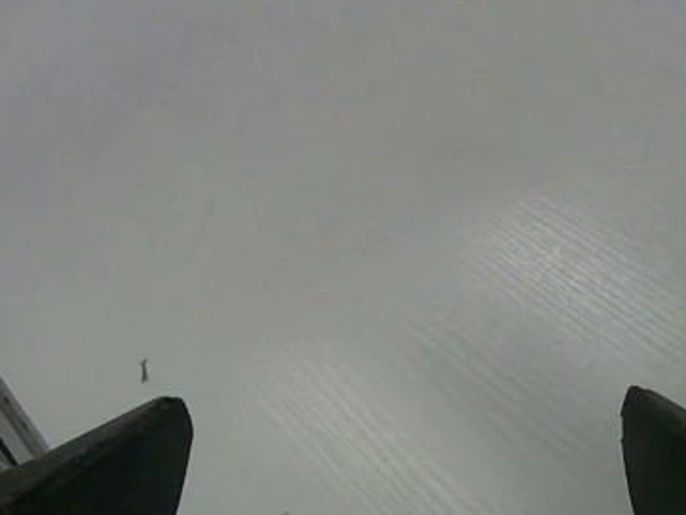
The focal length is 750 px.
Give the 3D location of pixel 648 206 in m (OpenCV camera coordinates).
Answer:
(0.119, -0.020, 0.283)

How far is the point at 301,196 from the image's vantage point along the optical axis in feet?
1.229

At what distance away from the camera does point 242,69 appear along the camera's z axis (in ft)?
1.379

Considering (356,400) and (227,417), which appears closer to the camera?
(356,400)

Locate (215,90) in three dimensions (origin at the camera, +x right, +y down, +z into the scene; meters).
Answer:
(-0.068, -0.090, 0.426)

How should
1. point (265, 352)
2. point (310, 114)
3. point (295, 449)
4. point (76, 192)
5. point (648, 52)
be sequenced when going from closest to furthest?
point (648, 52)
point (295, 449)
point (265, 352)
point (310, 114)
point (76, 192)

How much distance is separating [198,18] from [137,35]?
0.047 metres

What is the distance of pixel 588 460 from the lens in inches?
10.55

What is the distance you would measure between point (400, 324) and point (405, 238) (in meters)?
0.039

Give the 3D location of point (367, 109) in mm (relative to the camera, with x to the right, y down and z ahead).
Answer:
(13, -71, 369)

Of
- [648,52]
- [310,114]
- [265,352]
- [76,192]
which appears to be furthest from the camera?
[76,192]

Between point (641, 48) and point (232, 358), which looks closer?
point (641, 48)

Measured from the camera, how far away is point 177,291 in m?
0.399

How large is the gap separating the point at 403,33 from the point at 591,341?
179 millimetres

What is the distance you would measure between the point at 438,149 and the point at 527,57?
0.056 metres

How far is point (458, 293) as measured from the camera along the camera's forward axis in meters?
0.315

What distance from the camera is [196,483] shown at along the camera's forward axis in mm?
359

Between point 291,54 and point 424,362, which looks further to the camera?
point 291,54

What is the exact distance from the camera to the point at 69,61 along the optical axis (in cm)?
50.1

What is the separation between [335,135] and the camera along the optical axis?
14.72 inches

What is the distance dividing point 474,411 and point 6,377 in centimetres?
28.9

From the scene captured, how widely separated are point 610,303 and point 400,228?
0.102 meters

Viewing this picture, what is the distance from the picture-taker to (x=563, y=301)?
290 mm
